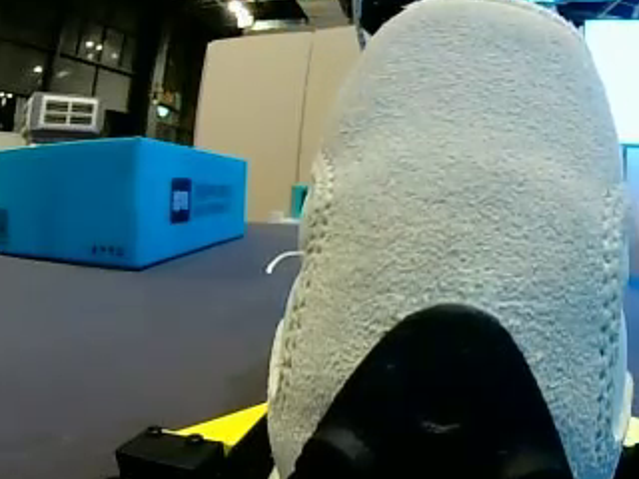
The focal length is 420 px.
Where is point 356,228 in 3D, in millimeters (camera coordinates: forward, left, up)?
(67, -6, 2)

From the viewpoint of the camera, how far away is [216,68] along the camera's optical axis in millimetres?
2733

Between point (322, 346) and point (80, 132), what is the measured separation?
340.4cm

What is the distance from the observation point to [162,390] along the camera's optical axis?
0.594 feet

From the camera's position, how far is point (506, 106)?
0.211 ft

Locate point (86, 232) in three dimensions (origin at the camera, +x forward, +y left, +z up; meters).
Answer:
(0.447, 0.280, 0.010)

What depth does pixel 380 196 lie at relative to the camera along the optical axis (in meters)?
0.067

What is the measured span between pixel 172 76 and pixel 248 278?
6.243m

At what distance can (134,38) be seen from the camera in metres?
5.362

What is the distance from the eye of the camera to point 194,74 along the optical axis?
18.970ft

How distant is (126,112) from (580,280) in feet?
21.305

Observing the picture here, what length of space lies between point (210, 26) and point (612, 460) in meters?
6.870

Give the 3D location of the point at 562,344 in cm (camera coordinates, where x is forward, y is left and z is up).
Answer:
(5.4, -3.5, -1.6)

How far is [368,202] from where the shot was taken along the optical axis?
6.7 cm

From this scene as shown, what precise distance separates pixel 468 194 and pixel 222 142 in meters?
2.852

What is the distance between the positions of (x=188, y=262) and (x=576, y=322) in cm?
48.8

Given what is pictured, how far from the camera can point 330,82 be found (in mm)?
2500

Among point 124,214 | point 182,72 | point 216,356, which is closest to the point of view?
point 216,356

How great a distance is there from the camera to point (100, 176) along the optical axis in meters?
0.434

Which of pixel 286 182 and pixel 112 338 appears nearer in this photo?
pixel 112 338

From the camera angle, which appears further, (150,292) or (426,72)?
(150,292)

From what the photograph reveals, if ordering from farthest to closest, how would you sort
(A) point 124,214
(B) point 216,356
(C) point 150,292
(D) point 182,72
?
(D) point 182,72
(A) point 124,214
(C) point 150,292
(B) point 216,356

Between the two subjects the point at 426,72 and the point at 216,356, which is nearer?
the point at 426,72
